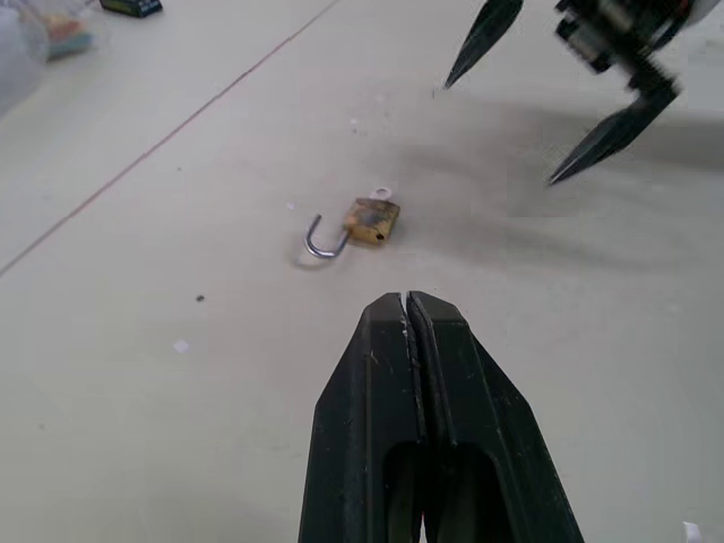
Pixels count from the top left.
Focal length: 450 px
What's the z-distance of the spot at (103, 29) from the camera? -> 378 millimeters
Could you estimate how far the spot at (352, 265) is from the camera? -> 211 millimeters
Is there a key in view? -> no
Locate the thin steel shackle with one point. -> (325, 241)
